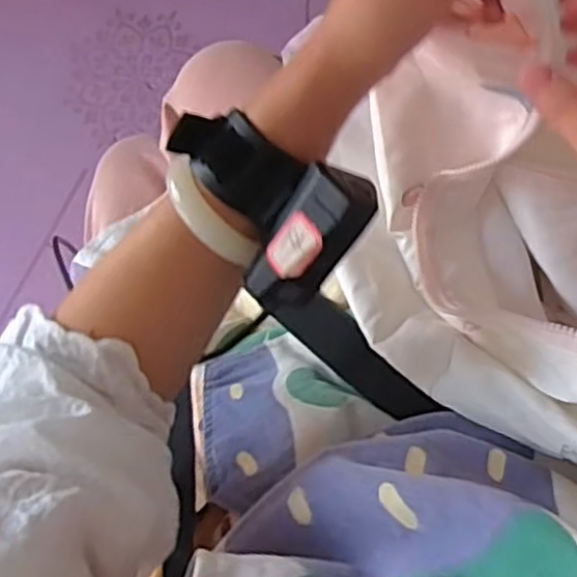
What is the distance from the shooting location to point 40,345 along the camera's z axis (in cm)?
33.7

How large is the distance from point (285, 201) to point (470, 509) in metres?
0.15

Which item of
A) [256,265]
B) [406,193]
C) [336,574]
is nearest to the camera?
[336,574]

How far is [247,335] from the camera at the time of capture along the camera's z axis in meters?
0.50

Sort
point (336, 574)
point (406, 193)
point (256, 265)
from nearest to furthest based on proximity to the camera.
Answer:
point (336, 574) → point (256, 265) → point (406, 193)

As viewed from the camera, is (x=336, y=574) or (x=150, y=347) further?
(x=150, y=347)

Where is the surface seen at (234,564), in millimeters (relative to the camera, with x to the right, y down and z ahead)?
(-16, 94, 277)

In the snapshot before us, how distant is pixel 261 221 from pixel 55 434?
0.12 m

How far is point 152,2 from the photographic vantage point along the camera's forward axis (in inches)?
42.10

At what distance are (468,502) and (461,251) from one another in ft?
0.66

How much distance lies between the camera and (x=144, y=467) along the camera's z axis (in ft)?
1.08

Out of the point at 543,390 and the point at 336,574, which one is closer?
the point at 336,574

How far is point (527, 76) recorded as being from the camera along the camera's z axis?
0.917 feet

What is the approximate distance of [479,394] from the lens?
13.79 inches

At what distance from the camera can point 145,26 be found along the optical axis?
1075mm

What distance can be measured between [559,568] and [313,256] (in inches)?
5.89

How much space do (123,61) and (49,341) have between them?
0.85 m

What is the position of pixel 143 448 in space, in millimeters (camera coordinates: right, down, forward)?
(-59, 64, 335)

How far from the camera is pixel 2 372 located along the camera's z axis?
1.104ft

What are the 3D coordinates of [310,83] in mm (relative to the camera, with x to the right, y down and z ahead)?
(10, -93, 300)

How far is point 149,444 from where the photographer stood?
0.34 metres

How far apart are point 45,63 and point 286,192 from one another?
35.91 inches

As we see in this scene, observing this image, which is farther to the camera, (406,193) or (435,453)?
(406,193)
